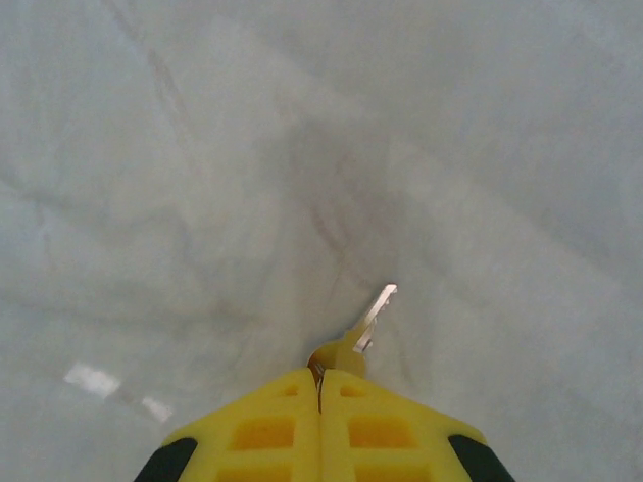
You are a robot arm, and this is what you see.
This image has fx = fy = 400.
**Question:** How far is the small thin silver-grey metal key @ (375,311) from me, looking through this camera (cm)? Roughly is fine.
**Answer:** Approximately 9 cm.

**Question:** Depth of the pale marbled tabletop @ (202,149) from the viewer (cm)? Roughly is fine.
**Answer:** It's roughly 9 cm from the lens.

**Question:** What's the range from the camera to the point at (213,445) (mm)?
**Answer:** It's roughly 61 mm from the lens.

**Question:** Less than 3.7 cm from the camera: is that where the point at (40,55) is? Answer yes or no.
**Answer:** No

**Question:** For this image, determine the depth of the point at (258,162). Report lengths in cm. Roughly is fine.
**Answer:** I'd say 9 cm.

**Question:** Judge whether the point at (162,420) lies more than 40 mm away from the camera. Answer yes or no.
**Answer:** Yes

